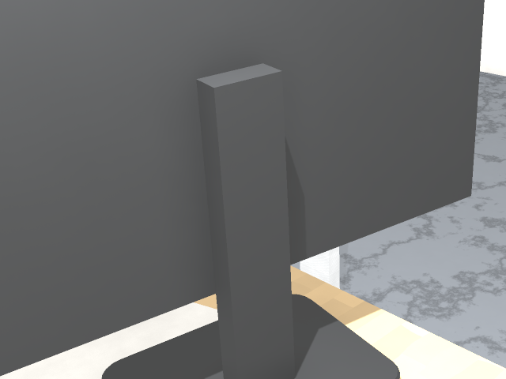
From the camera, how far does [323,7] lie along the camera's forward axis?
1.943 ft

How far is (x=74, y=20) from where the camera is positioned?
494mm

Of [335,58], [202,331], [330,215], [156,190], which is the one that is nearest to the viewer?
[156,190]

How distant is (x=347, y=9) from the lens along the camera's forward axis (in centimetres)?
60.5

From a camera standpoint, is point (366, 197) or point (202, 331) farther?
point (202, 331)

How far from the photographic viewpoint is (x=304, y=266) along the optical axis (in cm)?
209.1

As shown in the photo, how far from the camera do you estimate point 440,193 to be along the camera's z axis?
73.5cm

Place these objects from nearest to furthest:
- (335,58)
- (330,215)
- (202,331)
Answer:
(335,58) < (330,215) < (202,331)

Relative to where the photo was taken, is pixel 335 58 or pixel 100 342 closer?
pixel 335 58

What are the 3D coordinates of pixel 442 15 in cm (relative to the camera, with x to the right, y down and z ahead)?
(15.7, -14.4, 65.9)

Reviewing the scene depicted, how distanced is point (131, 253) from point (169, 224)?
0.035 m

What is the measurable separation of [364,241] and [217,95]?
84.04 inches

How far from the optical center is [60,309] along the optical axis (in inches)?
22.05

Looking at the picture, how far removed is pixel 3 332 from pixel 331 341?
0.987 feet

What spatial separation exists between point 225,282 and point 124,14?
0.707ft

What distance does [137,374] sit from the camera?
0.692 metres

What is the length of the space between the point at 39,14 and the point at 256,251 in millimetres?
236

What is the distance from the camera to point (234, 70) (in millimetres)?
566

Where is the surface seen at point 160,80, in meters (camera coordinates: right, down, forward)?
(-0.062, -0.074, 0.541)

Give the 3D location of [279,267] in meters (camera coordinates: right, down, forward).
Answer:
(0.021, 0.061, 0.622)

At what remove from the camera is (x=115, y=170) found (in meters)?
0.546

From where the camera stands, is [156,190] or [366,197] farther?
[366,197]

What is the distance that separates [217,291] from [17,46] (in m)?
0.248
